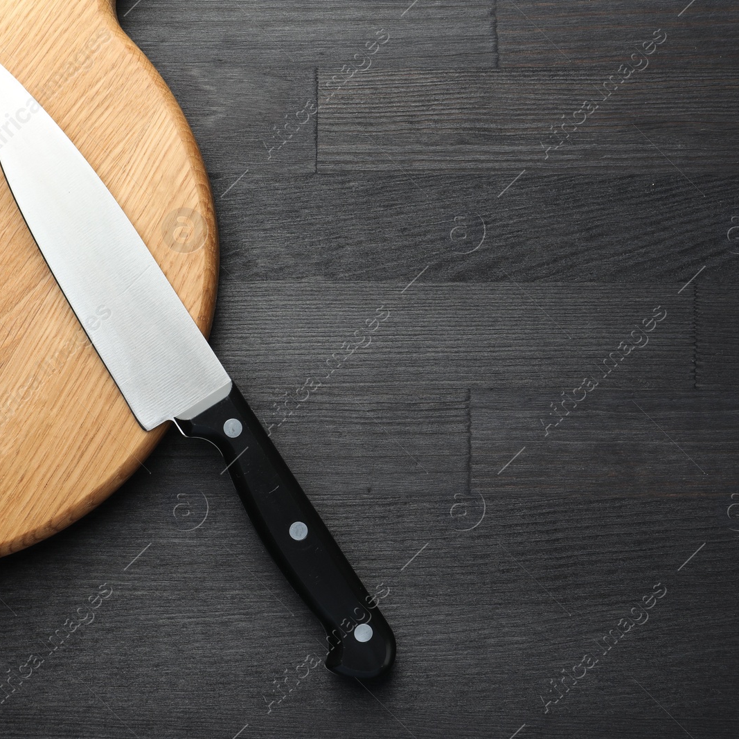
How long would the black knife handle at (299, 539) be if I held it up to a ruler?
4.9 in
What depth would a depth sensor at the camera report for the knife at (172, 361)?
13.4 in
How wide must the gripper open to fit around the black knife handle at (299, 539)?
0.9 in
